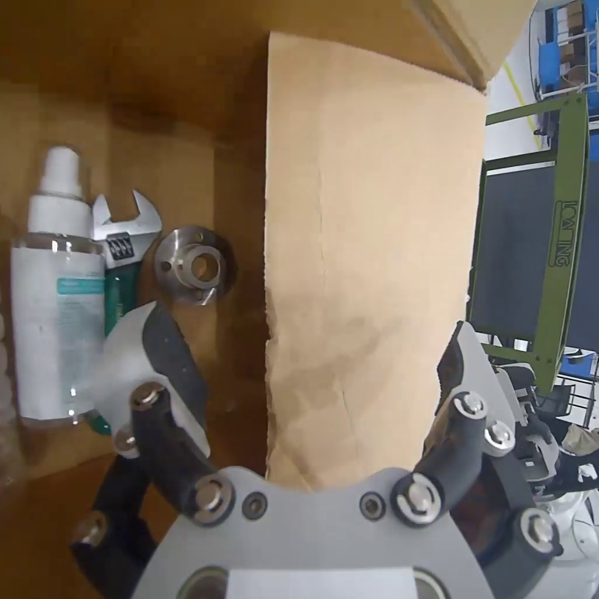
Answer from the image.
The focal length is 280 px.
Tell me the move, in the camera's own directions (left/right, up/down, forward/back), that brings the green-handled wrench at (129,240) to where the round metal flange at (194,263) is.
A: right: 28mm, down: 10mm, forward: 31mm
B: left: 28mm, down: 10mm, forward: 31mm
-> A
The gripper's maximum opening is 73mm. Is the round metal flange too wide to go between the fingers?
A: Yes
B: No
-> B
